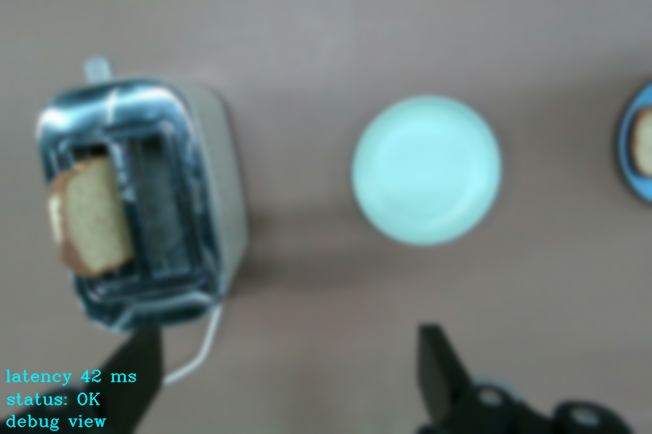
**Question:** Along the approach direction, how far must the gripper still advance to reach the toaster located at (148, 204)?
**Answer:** 264mm

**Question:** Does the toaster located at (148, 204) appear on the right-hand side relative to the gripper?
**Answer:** No

